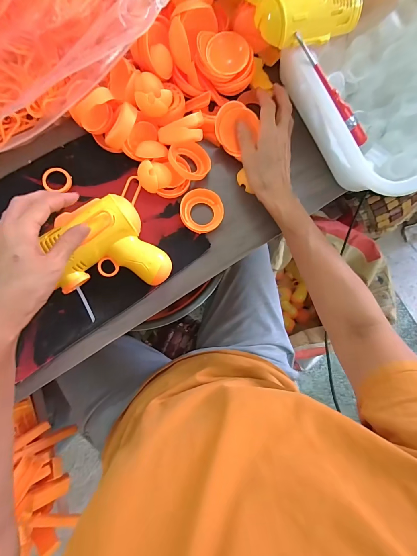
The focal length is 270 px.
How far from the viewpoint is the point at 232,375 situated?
0.372 m

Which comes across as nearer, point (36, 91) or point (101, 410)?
point (36, 91)

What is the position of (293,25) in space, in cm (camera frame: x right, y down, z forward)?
(9.2, -27.5, 29.7)

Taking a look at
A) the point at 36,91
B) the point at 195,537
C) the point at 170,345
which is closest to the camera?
the point at 195,537

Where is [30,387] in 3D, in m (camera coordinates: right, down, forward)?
(-0.213, 0.131, 0.325)

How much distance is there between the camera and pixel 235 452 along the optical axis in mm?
209

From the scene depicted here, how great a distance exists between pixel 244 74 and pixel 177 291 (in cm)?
30.3

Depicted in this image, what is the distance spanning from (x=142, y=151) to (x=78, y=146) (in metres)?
0.098

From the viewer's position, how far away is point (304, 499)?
16.8cm

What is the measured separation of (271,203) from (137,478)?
0.318m

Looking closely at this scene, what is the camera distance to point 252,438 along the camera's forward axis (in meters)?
0.217

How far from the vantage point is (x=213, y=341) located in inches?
20.25

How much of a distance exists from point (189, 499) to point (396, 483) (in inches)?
5.21

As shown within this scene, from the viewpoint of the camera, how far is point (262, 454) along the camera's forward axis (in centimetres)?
20.4

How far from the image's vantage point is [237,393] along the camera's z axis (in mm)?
281

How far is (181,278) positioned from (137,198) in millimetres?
123

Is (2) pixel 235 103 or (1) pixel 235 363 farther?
(1) pixel 235 363

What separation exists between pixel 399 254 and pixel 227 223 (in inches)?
47.37

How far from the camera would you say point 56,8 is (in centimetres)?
29.6

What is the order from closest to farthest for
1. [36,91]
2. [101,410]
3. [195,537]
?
1. [195,537]
2. [36,91]
3. [101,410]

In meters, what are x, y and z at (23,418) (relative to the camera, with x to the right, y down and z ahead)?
(-0.334, 0.253, 0.493)

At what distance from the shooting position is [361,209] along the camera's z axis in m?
0.717

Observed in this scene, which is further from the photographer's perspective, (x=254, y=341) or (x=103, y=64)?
(x=254, y=341)
